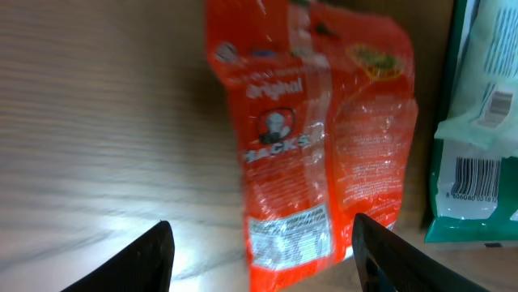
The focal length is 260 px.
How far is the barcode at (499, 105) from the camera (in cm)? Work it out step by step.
True size ≈ 2.3 cm
Opposite edges: (488, 127), (506, 93)
Size in the image = √((506 - 488)² + (127 - 93)²) = 38 px
Distance from the camera = focal length · true size / size in the image = 260 · 2.3 / 38 = 15.7 cm
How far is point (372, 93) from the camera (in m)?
0.121
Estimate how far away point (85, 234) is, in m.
0.144
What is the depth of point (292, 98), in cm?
10.8
